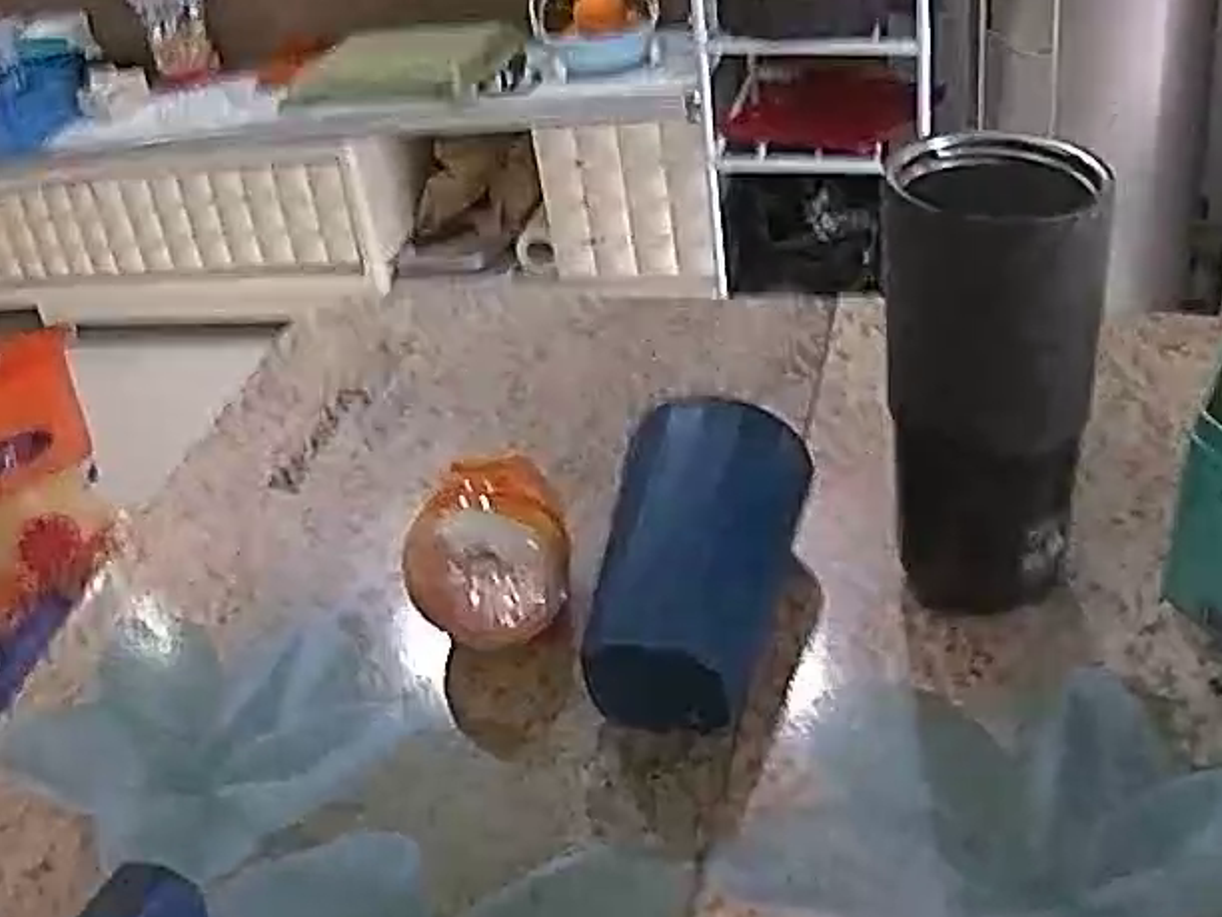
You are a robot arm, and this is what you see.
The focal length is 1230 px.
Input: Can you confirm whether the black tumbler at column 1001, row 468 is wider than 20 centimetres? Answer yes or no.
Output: No
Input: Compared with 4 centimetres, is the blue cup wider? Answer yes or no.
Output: Yes
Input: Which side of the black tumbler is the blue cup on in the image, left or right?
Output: Left
